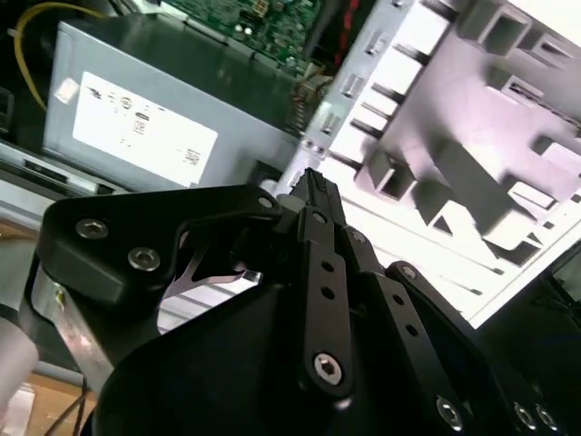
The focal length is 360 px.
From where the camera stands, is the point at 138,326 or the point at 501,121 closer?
the point at 138,326

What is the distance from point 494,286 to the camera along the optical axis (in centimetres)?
46.2

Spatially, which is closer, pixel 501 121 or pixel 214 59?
pixel 214 59

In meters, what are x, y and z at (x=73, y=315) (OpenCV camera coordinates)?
(-0.044, 0.021, 0.073)

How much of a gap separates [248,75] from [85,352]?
239 mm

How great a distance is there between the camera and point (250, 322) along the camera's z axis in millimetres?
76

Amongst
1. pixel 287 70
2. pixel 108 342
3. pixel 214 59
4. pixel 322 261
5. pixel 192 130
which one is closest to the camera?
pixel 108 342

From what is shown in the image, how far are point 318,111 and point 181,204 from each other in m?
0.11

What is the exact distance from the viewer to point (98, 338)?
6.9 cm

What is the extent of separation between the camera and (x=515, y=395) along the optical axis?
83mm

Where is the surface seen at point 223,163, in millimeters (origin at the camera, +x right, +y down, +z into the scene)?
(-40, -31, 220)

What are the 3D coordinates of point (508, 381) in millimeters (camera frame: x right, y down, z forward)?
(54, 41, 87)

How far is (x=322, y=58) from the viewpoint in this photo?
0.611ft

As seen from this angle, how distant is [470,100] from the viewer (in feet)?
1.10

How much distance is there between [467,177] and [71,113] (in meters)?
0.30

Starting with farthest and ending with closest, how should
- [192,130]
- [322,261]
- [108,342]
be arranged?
[192,130]
[322,261]
[108,342]

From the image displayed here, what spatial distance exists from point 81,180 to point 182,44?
0.12 metres

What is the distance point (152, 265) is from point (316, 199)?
0.08 metres

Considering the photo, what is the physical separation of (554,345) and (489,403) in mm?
2002

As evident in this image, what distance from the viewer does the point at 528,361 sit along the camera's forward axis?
169.7 cm

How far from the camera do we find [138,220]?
0.09 meters

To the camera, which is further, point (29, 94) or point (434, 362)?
point (29, 94)

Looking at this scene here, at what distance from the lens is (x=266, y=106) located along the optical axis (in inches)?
9.05
